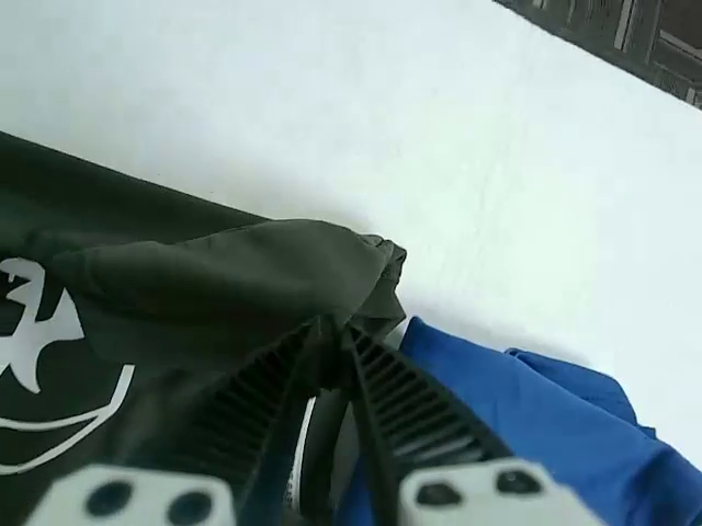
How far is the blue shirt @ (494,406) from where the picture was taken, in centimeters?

21.6 cm

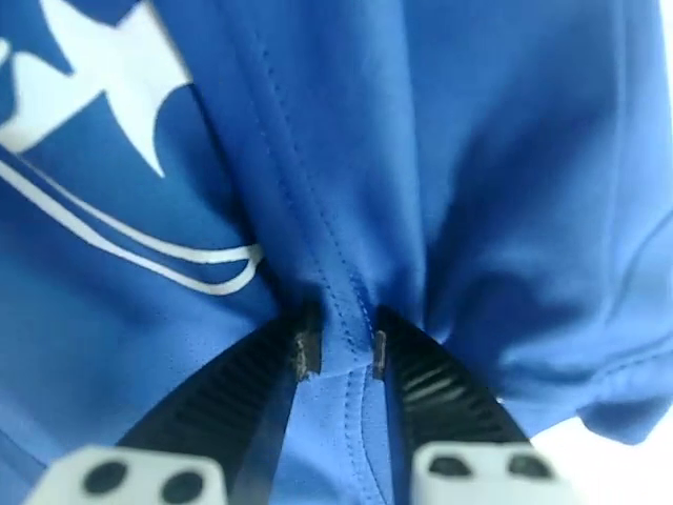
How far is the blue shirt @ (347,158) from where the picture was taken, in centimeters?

10.6 cm

